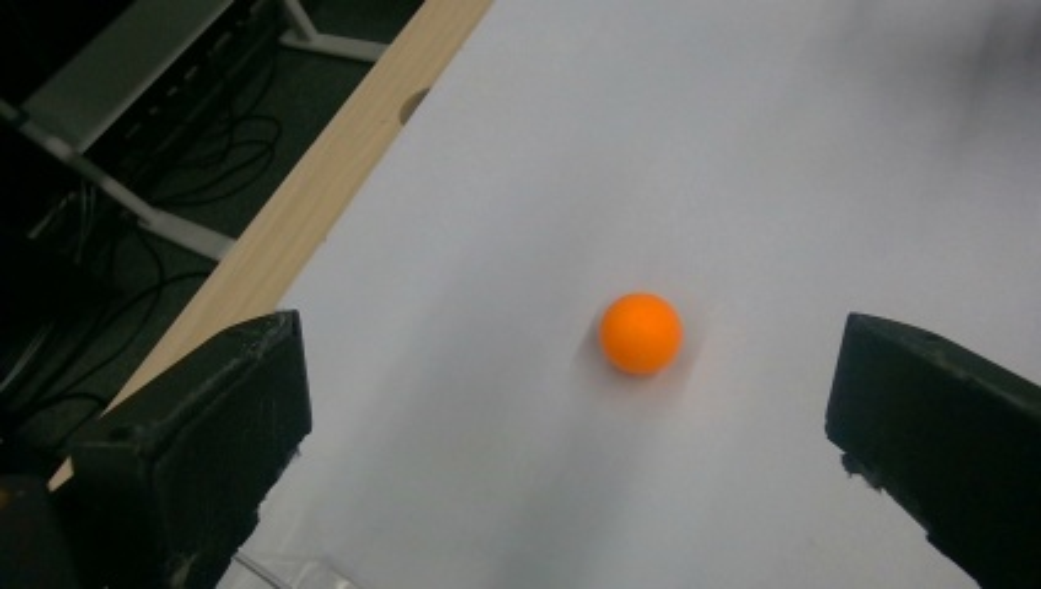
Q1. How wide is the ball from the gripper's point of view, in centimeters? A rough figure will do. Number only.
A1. 4

